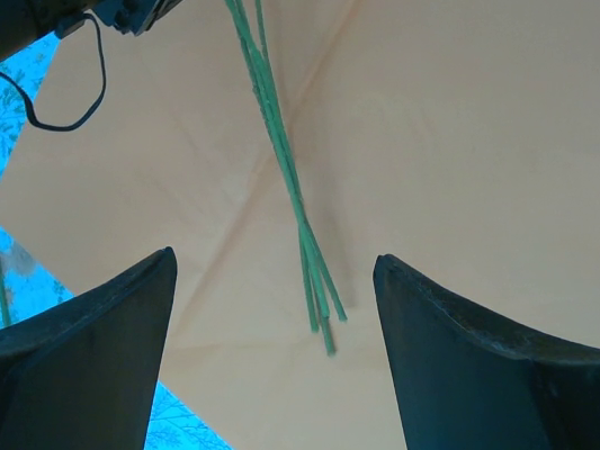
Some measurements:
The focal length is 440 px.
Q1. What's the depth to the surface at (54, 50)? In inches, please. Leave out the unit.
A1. 18.0

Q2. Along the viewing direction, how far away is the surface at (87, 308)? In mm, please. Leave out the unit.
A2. 92

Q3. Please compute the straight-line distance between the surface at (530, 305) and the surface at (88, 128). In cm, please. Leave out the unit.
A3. 42.7

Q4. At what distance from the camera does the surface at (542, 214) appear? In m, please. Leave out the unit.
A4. 0.309

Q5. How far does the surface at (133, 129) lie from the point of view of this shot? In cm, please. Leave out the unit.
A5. 42.2

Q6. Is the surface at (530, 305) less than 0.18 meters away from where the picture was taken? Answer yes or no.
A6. no

